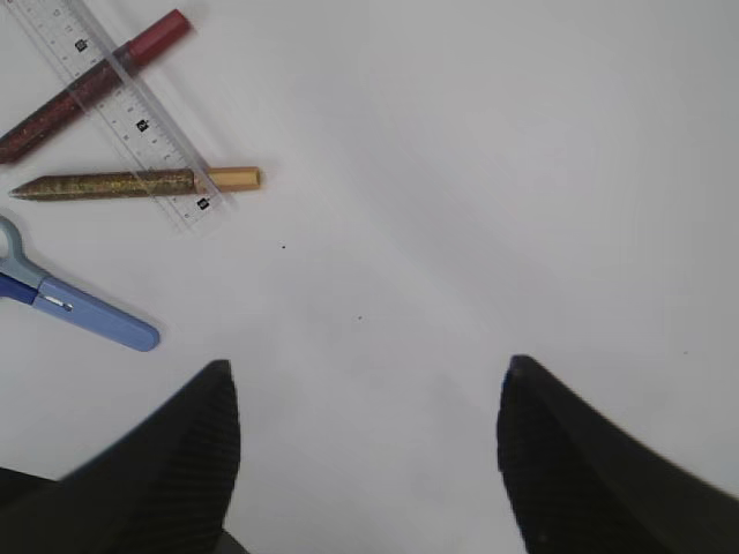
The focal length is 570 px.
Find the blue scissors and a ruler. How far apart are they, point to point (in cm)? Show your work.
Blue scissors: pixel (27, 283), depth ≈ 31.3 cm
Ruler: pixel (62, 28), depth ≈ 30.0 cm
Difference in the image plane ≈ 13.7 cm
Depth difference = 31.3 − 30.0 = 1.3 cm
Total distance = √(difference in the image plane² + depth difference²) = √(13.7² + 1.3²) = 13.8 cm
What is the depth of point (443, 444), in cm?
33.0
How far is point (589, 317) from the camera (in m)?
0.32
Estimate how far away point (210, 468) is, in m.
0.10
